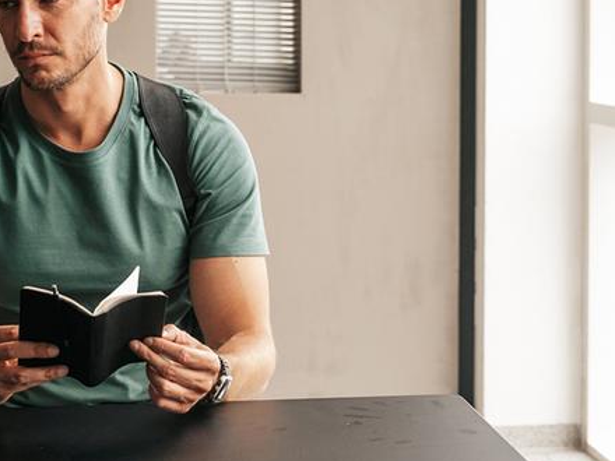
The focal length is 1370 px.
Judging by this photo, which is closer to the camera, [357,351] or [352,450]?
[352,450]

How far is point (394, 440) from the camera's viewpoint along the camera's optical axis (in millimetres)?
1558

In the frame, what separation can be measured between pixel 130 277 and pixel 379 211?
2.50 meters

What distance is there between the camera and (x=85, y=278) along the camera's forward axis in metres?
1.96

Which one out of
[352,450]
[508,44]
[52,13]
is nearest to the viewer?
[352,450]

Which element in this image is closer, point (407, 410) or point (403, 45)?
point (407, 410)

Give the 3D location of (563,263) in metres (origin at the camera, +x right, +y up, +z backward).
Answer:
(0.75, -0.09, -4.03)

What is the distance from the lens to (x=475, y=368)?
406 centimetres

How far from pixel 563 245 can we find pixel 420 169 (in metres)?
0.47

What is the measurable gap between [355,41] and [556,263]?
87 cm

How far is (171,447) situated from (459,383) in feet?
8.86

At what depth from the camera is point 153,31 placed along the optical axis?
3889mm

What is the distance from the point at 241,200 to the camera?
201cm

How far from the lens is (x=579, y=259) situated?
4041 mm

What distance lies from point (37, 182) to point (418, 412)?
659 millimetres

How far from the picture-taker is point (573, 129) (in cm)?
398

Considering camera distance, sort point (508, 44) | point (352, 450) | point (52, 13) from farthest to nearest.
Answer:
1. point (508, 44)
2. point (52, 13)
3. point (352, 450)

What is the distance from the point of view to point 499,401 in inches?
160

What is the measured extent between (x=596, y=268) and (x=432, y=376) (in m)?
0.58

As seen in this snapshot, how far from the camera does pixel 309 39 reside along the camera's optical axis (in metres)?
3.95

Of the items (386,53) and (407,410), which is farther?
(386,53)

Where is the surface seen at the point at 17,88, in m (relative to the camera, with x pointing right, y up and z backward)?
(-0.43, 0.21, -2.02)

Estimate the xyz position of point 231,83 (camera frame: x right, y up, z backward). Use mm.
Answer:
(-223, 432, -4001)
